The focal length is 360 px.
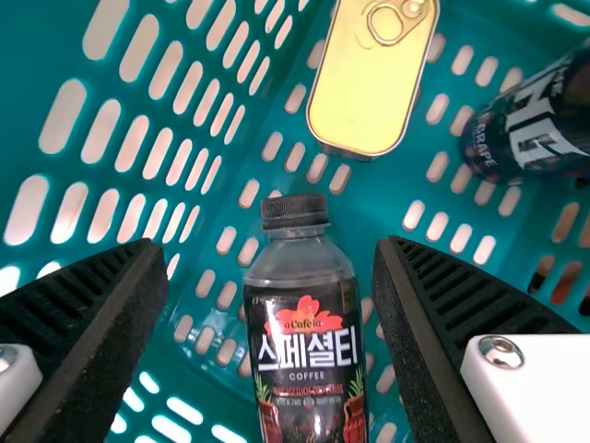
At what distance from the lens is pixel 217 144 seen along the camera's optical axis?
21.0cm

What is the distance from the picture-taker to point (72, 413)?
66 millimetres

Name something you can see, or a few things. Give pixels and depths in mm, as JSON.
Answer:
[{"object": "coffee bottle", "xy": [309, 341], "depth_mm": 183}]

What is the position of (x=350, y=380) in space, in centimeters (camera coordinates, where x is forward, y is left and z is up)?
(18.6, -2.9, -8.6)

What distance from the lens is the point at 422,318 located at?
0.084m

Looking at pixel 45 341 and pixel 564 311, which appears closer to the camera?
pixel 45 341

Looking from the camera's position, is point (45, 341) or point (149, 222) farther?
point (149, 222)

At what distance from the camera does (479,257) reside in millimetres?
244

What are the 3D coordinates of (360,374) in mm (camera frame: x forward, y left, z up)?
(192, -35, -85)

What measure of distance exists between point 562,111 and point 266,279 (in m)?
0.149

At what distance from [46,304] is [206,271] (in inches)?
6.86

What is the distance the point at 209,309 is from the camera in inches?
10.17

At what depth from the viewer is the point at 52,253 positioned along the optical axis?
137 mm

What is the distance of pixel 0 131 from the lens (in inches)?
3.86

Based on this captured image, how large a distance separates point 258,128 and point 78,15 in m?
0.151

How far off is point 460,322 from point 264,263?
128 millimetres

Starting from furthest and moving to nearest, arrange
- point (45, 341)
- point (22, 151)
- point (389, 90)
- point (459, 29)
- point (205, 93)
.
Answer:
point (459, 29)
point (389, 90)
point (205, 93)
point (22, 151)
point (45, 341)

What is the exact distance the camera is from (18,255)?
4.85 inches
